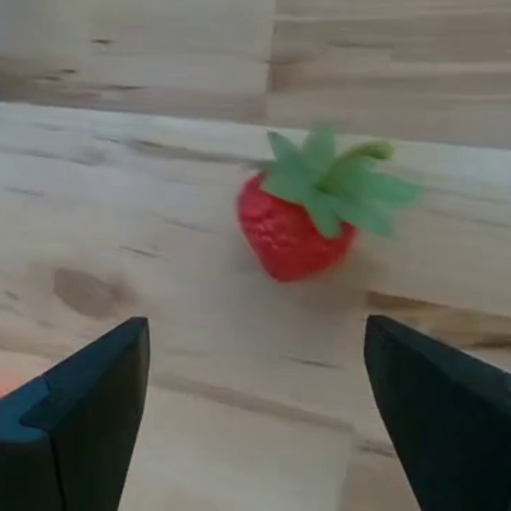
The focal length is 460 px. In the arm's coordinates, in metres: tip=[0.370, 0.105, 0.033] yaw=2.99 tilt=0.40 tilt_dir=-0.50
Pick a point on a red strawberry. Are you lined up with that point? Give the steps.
Red strawberry: pixel (303, 226)
Spot straight below the gripper: (291, 293)
Offset right in the image ≈ 0.005 m
Offset up in the image ≈ 0.023 m
Image right, in the arm's axes = (cos(yaw), sin(yaw)) = (cos(2.99), sin(2.99)) = (-0.989, 0.151)
Image up, in the arm's axes = (-sin(yaw), cos(yaw)) = (-0.151, -0.989)
Move = offset right × image right + offset up × image up = 0.005 × (-0.989, 0.151) + 0.023 × (-0.151, -0.989) = (-0.008, -0.022) m
Target = tip + move = (0.370, 0.105) + (-0.008, -0.022) = (0.362, 0.083) m
Distance to move = √((-0.008)² + (-0.022)²) = 0.023 m
Lined up (within 0.02 m)? 0.023 ≥ 0.02, so no
